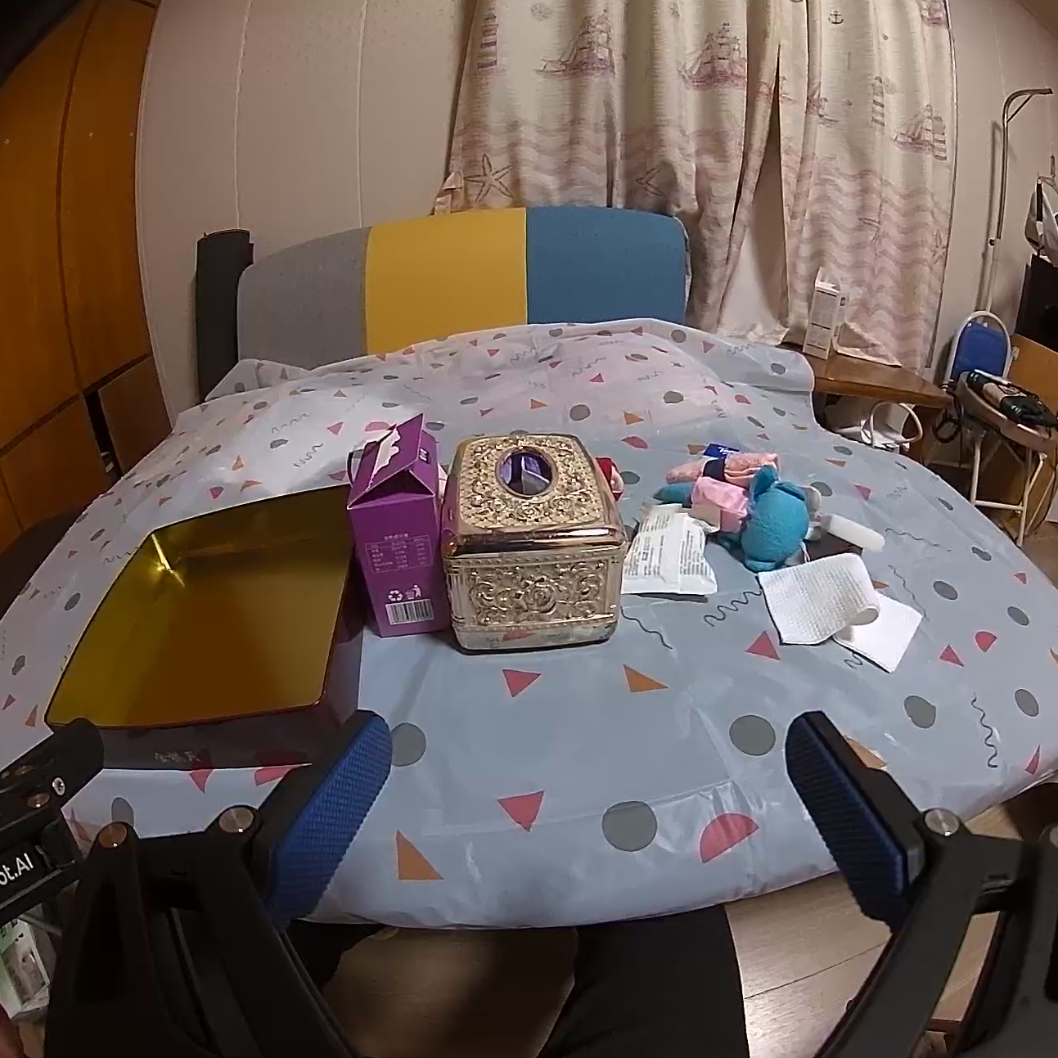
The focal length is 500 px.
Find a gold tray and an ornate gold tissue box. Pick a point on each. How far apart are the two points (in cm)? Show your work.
Gold tray: at (222, 640), depth ≈ 35.1 cm
Ornate gold tissue box: at (532, 522), depth ≈ 32.1 cm
Offset across the image ≈ 29.6 cm
Depth offset = 35.1 - 32.1 = 3.0 cm
Straight-line distance = sqrt(offset across the image^2 + depth offset^2) = sqrt(29.6^2 + 3.0^2) = 29.8 cm
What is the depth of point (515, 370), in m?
0.90
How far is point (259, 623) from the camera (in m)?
0.37
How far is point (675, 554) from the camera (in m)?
0.43
